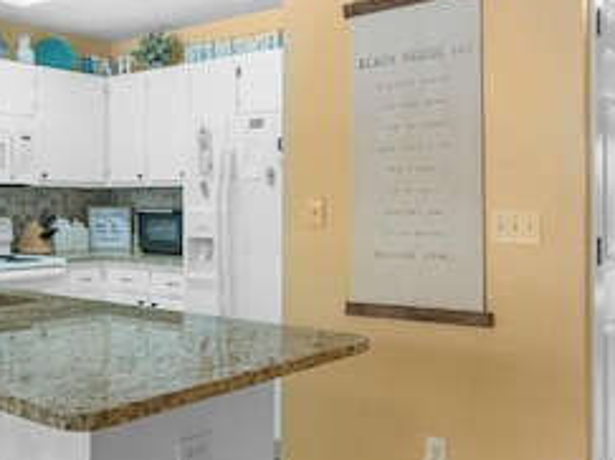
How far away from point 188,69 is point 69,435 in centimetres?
348

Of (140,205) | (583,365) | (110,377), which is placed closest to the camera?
(110,377)

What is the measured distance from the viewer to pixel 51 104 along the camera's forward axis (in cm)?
467

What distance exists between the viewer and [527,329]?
2.60 m

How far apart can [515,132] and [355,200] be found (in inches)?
24.3

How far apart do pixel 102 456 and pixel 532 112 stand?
1.80m

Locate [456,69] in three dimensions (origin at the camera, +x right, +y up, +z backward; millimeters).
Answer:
(492, 553, -2710)

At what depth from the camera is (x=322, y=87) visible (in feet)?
9.88

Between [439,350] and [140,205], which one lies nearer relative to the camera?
[439,350]

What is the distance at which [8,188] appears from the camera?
482cm

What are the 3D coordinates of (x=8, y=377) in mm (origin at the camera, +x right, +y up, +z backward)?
(-554, -273, -1329)

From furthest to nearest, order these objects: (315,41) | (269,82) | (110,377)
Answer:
(269,82)
(315,41)
(110,377)

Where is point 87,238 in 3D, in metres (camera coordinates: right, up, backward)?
(-1.59, -0.06, -5.23)

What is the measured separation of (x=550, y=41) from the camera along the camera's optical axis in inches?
100

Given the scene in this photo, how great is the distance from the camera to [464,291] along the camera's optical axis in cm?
270

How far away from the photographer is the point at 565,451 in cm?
255

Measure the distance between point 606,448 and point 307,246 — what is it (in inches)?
49.2

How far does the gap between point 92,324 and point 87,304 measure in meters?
0.38

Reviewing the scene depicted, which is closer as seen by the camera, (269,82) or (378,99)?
(378,99)

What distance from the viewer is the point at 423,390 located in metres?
2.79

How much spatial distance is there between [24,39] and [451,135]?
308cm

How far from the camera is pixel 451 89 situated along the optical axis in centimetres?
272

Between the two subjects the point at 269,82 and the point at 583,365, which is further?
the point at 269,82
